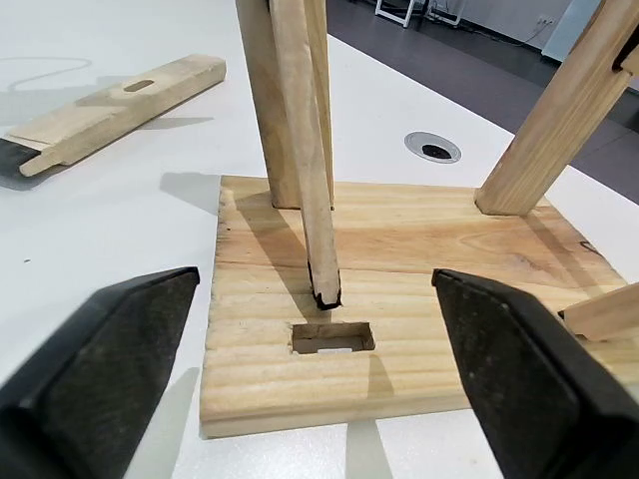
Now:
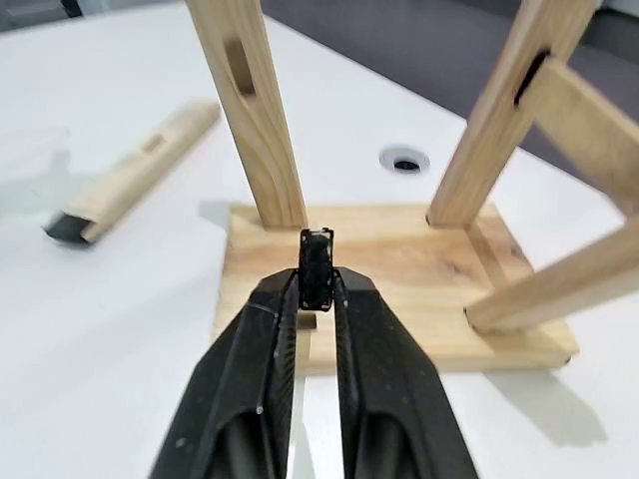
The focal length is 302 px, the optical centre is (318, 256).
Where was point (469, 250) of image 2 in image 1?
[534, 240]
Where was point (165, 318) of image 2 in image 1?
hidden
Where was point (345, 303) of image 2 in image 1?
on the gripper
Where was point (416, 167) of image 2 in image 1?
[448, 157]
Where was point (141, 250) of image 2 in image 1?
[99, 198]
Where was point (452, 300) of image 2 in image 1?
hidden
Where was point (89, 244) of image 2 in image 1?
[27, 183]
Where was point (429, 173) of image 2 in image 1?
[460, 160]
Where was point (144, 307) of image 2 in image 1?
[92, 271]
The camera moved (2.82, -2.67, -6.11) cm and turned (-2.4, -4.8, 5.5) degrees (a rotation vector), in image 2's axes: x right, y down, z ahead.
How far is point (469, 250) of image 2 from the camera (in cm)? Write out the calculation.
Same point in image 1: (534, 240)
Lens distortion: small
Without the rotation = (534, 240) rotated by (2.4, 4.8, -5.5) degrees = (573, 202)
Parallax in x = 573 − 469 = 104 px
Pixels from centre = 573 − 318 = 255 px
Depth = (focal length × move right − pixels from centre × move ahead) / parallax = (302 × 2.82 − 255 × (-6.11)) / 104 = (851.64 − (-1558.05)) / 104 = 2409.69 / 104 = 23.2 cm
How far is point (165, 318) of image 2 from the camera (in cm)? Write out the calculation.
Same point in image 1: hidden, so can't triangulate
Depth ≈ 22.0 cm
